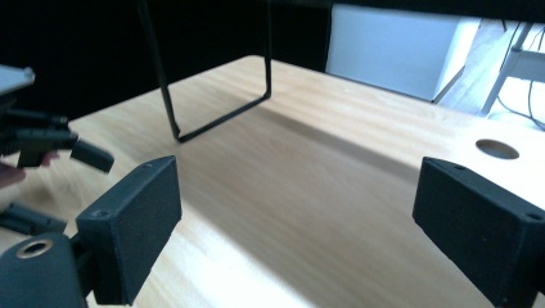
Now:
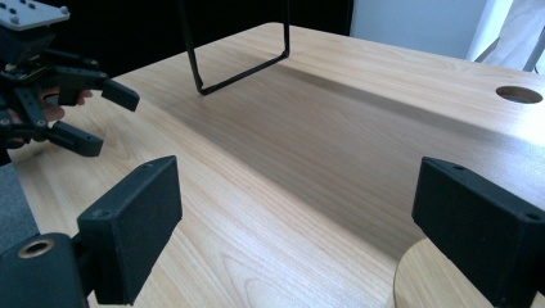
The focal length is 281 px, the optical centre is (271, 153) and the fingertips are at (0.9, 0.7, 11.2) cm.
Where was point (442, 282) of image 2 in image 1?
out of view
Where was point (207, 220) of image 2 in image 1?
out of view
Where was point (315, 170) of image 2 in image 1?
[302, 241]
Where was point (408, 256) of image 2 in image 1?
out of view
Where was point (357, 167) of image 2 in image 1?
[346, 238]
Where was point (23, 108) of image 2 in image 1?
out of view
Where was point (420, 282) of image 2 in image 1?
out of view
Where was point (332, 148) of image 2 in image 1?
[318, 213]
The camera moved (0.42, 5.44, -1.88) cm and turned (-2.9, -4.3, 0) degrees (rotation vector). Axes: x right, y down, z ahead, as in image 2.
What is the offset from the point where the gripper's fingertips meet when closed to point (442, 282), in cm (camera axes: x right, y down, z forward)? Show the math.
Same point in image 1: out of view, so can't triangulate
Estimated depth ≈ 11.3 cm
Right of the camera ≈ 7.0 cm
Down from the camera ≈ 5.3 cm
From the fingertips = (right, down, depth) − fingertips = (7.0, 5.3, 11.3) − (0.9, 0.7, 11.2) = (6.1, 4.6, 0.1) cm
Between the fingers? no
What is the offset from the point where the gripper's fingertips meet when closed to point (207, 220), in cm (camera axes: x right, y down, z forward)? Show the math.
Same point in image 1: out of view, so can't triangulate
Estimated depth ≈ 24.8 cm
Right of the camera = (x − centre x) × depth ÷ focal length = (207 − 271) × 24.8 ÷ 281 = -5.6 cm
Down from the camera = (y − centre y) × depth ÷ focal length = (220 − 153) × 24.8 ÷ 281 = 5.9 cm
From the fingertips = (right, down, depth) − fingertips = (-5.6, 5.9, 24.8) − (0.9, 0.7, 11.2) = (-6.5, 5.2, 13.6) cm
Between the fingers? no
